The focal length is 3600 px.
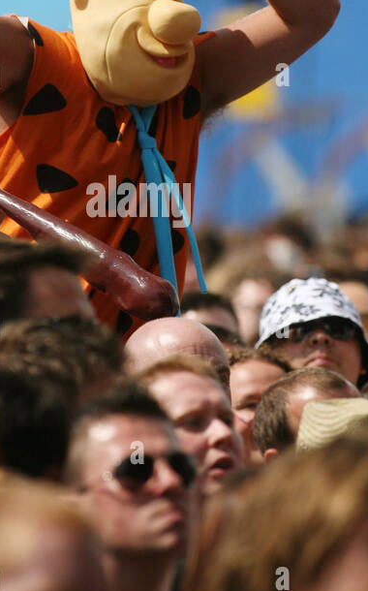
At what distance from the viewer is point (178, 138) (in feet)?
29.2

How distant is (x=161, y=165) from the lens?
28.3 ft

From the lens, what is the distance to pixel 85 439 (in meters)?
5.50

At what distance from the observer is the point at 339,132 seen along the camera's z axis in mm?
37692

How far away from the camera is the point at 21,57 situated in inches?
328

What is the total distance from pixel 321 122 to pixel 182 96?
28.9 m

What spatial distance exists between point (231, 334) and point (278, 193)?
27890mm

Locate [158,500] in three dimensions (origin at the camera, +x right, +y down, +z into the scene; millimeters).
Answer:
(-38, 304, 5344)

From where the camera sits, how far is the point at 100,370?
6313mm

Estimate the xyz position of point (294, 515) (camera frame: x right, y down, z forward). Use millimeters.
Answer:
(137, 272, 4451)

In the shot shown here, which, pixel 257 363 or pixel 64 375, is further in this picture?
pixel 257 363

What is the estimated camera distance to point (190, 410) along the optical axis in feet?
21.3

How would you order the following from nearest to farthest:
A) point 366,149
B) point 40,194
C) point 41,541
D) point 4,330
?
point 41,541 → point 4,330 → point 40,194 → point 366,149

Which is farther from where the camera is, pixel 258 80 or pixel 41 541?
pixel 258 80

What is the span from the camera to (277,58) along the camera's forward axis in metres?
8.86

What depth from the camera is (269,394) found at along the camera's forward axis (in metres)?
7.97

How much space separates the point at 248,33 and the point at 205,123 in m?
0.45

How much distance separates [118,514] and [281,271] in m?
7.95

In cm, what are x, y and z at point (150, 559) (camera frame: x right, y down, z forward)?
(-5, 39, 538)

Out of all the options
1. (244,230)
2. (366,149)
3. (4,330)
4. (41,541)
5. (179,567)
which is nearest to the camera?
(41,541)

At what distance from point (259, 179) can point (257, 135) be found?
0.54 meters

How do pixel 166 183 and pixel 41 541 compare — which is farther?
pixel 166 183

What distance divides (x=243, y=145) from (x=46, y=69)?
28.4 meters
